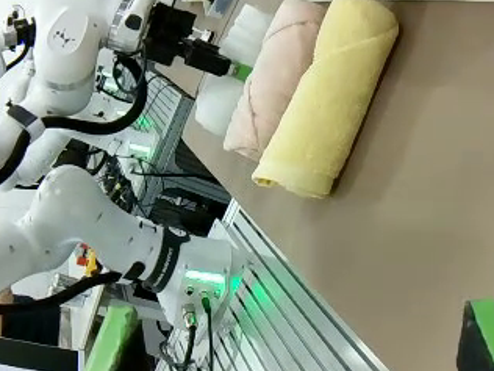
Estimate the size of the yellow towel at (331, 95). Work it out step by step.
Real size ≈ 21.0 cm
Edges: (289, 190), (375, 1)
Size in the image = √((375 - 289)² + (190 - 1)²) = 208 px
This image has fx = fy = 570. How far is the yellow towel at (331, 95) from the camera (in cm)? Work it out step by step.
Distance = focal length · real size / size in the image = 570 · 21.0 / 208 = 57.5 cm
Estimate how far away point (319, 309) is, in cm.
81.2
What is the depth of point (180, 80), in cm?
224.7
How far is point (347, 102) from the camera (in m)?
0.560
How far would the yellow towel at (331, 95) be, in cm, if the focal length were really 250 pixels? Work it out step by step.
Distance = focal length · real size / size in the image = 250 · 21.0 / 208 = 25.2 cm
